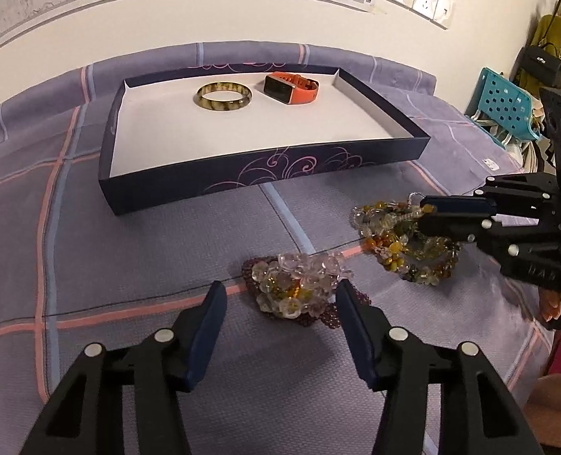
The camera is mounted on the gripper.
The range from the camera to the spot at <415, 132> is 24.2 centimetres.
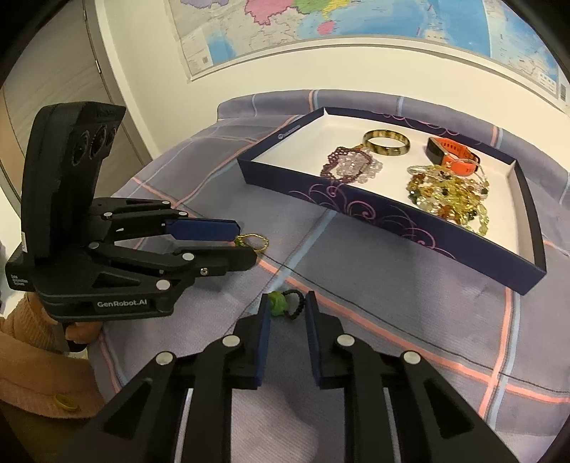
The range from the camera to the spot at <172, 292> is 9.3 centimetres.
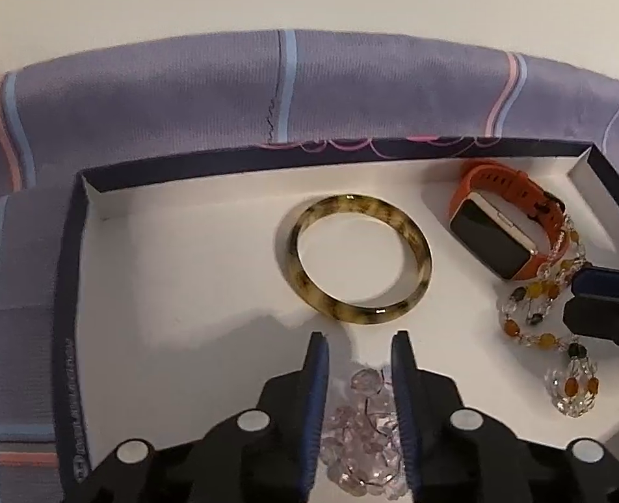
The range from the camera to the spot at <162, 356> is 13.5 centimetres.
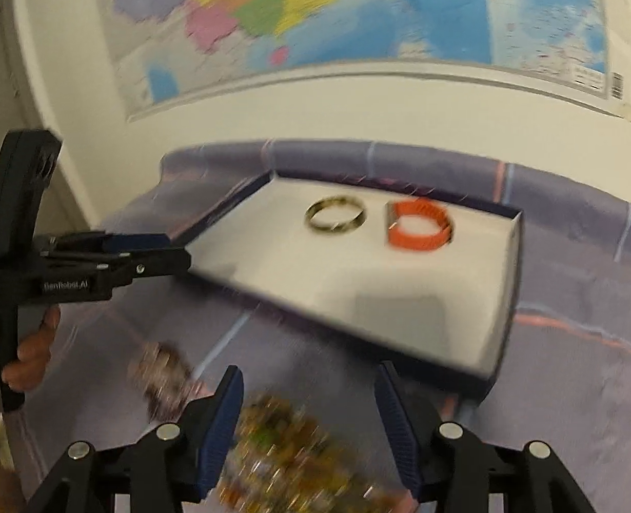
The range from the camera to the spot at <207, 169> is 55.7 centimetres.
